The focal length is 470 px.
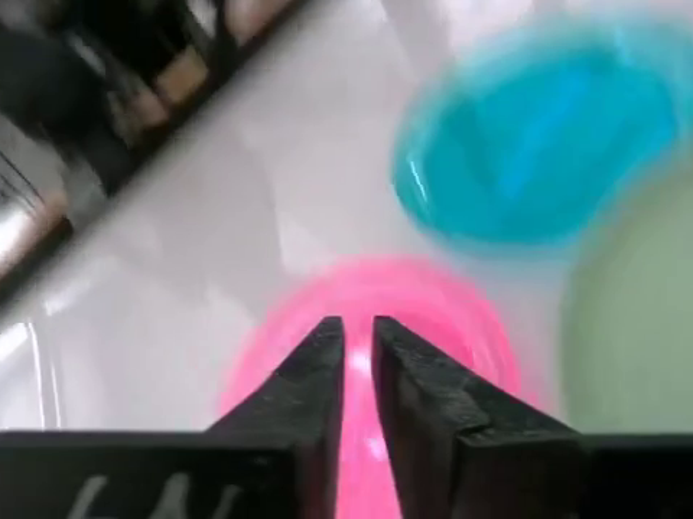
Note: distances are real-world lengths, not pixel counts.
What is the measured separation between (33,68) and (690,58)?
50.0cm

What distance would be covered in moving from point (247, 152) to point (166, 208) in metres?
0.097

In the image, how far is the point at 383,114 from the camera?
13.71 inches

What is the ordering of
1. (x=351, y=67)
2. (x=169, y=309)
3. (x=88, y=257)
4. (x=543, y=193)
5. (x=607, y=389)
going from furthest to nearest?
(x=88, y=257)
(x=351, y=67)
(x=169, y=309)
(x=543, y=193)
(x=607, y=389)

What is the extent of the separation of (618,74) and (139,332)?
35.7 cm

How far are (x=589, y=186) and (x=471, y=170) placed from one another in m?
0.064

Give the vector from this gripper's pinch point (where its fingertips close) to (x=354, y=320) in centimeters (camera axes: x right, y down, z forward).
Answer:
(0.1, 1.4, 15.1)

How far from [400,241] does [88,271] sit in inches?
13.17

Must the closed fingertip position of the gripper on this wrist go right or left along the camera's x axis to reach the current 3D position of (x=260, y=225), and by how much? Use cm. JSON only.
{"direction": "left", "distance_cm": 6.8}

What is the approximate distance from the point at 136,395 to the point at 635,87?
354 millimetres

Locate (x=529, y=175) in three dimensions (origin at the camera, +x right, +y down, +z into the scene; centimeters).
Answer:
(9.6, -4.5, 25.4)

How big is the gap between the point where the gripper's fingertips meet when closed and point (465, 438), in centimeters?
5.4

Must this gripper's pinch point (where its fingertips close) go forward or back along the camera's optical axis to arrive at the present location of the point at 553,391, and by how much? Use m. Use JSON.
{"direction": "forward", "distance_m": 0.085}

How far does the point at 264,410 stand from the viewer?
0.064m

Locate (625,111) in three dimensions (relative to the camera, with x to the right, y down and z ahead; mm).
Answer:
(141, -75, 245)

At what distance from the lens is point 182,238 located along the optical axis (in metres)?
0.395

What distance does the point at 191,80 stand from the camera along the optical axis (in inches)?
20.20

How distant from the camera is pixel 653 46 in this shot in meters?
0.251

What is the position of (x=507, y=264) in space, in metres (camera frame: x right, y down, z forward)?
(0.078, 0.003, 0.235)

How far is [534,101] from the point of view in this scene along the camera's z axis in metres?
0.278

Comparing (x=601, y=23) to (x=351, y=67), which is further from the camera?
(x=351, y=67)

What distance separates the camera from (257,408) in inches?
2.52

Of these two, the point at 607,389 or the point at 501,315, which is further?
the point at 501,315

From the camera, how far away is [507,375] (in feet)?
0.677

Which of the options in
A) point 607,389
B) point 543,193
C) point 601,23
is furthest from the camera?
point 601,23

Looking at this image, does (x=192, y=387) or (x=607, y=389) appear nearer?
(x=607, y=389)

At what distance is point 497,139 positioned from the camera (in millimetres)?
278
